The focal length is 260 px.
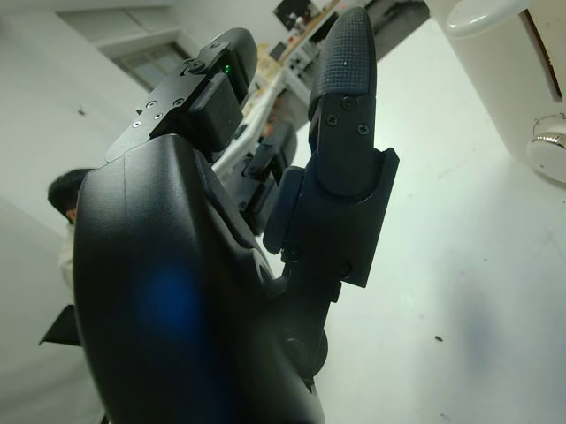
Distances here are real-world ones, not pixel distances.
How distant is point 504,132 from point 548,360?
0.380 feet

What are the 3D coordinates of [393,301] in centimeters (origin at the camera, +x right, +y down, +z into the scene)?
(8.2, 6.7, 18.3)

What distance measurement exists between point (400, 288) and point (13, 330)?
199.7cm

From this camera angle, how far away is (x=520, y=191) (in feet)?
0.525

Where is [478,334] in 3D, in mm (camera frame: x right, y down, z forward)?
(105, 67, 135)

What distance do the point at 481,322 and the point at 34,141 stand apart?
2.542 m

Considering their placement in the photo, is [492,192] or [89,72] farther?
[89,72]

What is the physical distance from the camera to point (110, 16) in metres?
3.035

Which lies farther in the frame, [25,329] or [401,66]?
[25,329]

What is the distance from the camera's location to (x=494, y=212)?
0.542 ft

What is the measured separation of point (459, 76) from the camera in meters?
0.276

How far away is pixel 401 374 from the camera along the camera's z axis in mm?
152

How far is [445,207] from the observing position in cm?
19.7

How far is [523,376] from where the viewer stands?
112 millimetres

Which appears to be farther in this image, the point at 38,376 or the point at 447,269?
the point at 38,376

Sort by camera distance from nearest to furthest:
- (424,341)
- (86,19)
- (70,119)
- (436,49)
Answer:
(424,341), (436,49), (70,119), (86,19)

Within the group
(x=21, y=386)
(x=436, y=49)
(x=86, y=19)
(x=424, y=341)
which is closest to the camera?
(x=424, y=341)

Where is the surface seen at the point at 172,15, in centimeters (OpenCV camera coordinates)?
(-157.8, -288.0, 395.8)

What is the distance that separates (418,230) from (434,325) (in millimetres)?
72

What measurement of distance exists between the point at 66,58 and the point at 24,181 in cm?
133.5

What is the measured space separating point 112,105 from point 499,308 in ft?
9.993

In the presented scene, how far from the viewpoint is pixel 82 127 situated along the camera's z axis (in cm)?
215.5

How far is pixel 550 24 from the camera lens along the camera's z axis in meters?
0.082
